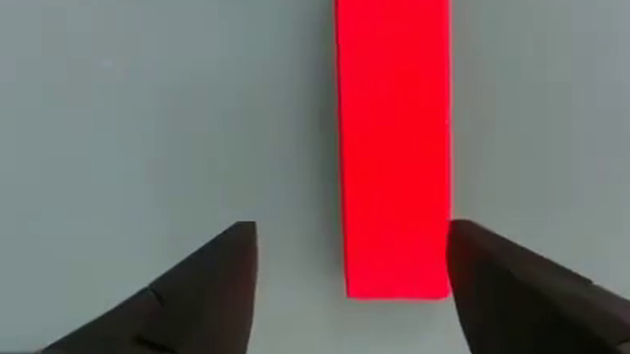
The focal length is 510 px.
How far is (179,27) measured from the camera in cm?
15.9

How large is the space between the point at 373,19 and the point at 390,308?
0.294 feet

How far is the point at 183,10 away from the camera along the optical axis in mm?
158

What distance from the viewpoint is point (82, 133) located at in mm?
169

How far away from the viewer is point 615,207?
0.15m

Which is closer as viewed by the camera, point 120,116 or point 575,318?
point 575,318

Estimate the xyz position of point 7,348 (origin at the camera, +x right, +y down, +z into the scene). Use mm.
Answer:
(-111, 62, 186)

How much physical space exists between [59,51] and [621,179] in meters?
0.18

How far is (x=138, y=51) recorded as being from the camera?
0.16 metres

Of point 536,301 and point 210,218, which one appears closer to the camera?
point 536,301

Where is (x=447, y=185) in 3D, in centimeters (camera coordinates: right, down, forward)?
(3.7, 0.2, 14.3)

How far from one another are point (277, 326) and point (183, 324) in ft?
0.37

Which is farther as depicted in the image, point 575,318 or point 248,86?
point 248,86

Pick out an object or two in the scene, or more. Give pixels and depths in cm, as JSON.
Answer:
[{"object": "bright red flat bar block", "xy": [393, 130], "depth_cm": 14.2}, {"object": "green table", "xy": [51, 68], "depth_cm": 16.6}]

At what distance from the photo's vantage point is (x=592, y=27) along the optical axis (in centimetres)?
14.5

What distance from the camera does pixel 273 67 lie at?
0.16 m

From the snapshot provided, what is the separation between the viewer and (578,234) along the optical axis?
15.5 centimetres

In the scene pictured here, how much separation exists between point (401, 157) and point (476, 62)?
38 mm
